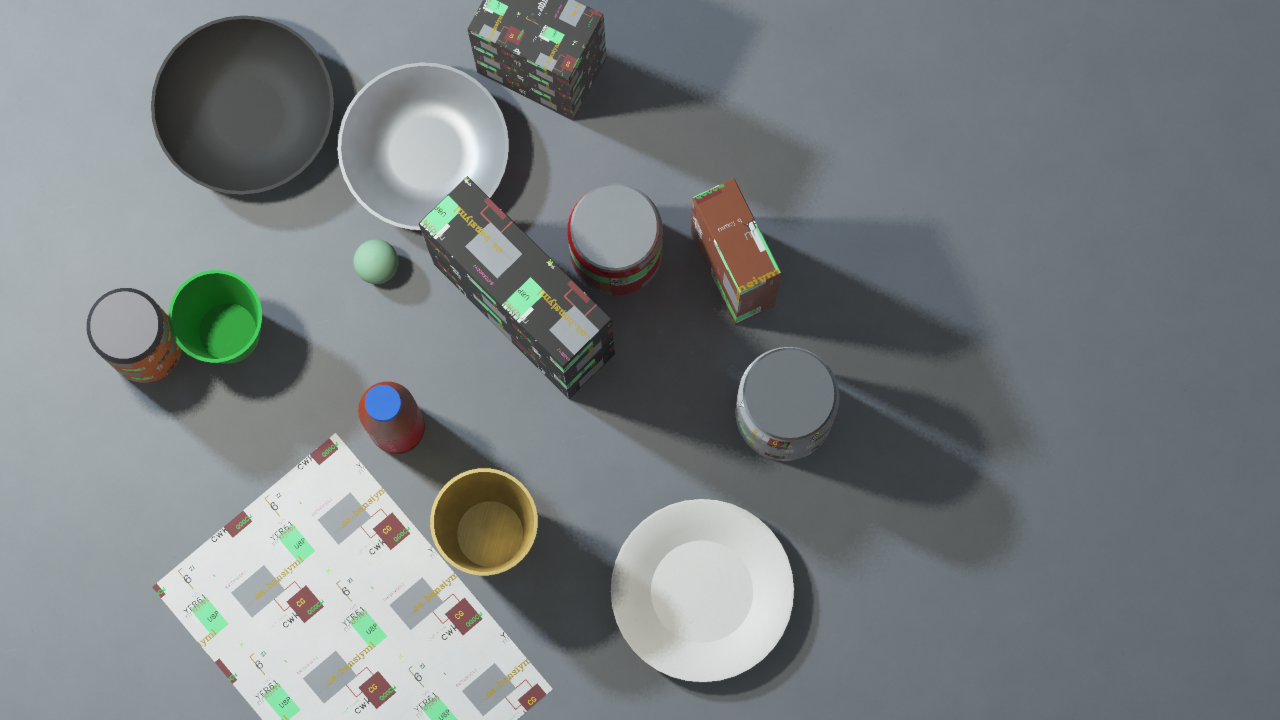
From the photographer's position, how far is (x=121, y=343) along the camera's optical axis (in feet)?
9.38

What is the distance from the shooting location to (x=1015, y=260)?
2.99m

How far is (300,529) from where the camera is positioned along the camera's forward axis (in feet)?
9.71

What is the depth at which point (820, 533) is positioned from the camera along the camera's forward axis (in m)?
2.96

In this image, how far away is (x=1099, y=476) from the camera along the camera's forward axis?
296.2 centimetres

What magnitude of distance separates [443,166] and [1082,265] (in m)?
0.58

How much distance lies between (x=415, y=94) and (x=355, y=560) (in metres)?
0.42

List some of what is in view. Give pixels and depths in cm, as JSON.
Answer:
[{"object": "jar", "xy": [786, 403], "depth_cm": 284.5}, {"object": "cup", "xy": [483, 521], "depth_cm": 295.5}]

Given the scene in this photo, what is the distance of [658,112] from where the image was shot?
301.2 cm

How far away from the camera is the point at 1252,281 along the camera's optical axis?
298.7 centimetres

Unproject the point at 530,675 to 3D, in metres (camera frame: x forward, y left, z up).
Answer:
(2.938, 0.096, -0.276)

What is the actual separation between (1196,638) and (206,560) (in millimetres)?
871

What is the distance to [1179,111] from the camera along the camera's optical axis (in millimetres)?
3010

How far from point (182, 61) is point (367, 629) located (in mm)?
532

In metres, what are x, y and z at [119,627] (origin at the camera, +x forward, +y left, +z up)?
(2.947, 0.456, -0.235)
